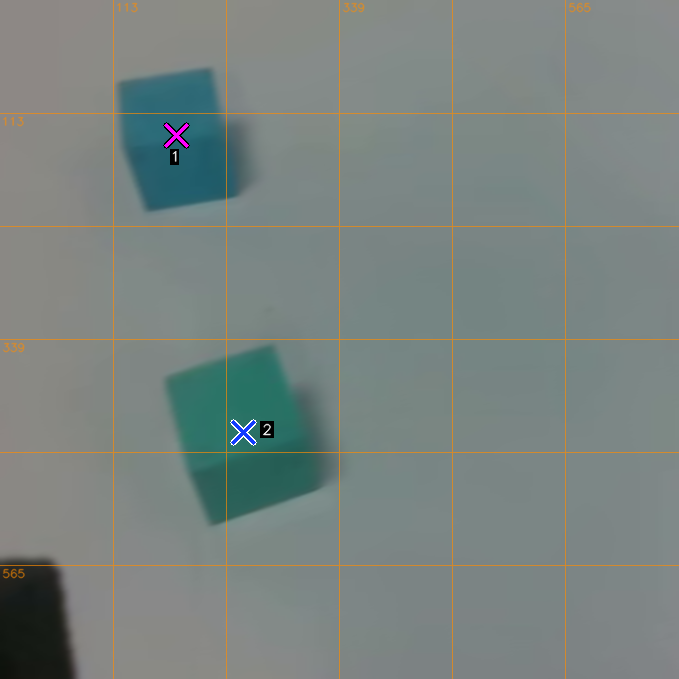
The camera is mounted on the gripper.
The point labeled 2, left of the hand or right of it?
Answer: left
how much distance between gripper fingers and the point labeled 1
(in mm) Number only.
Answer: 342
